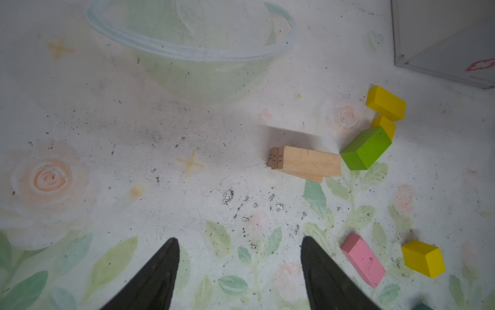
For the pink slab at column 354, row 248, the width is 3.2 cm.
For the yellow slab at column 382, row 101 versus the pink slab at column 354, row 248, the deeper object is the yellow slab.
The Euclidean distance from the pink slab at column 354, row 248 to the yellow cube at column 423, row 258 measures 10.3 cm.
